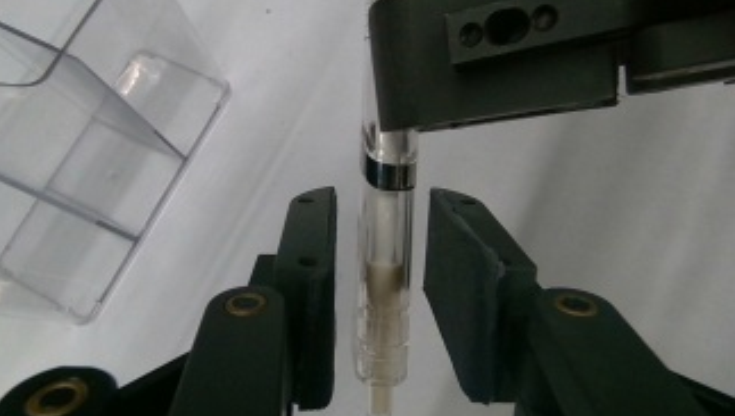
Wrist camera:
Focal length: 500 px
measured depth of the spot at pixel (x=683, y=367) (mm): 183
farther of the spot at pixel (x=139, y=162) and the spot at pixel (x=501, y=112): spot at pixel (x=139, y=162)
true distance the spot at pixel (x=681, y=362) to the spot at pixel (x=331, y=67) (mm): 188
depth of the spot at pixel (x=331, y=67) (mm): 232
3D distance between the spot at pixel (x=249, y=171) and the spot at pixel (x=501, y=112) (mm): 159
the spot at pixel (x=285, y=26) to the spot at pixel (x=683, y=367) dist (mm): 222
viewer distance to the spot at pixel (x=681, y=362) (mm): 184
